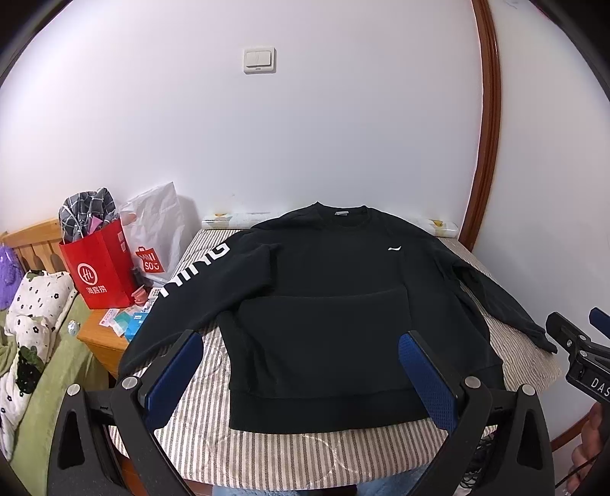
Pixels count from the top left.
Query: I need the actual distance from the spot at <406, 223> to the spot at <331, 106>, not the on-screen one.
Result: It's about 0.405m.
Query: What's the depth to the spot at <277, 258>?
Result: About 0.541m.
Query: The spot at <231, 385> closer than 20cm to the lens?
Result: No.
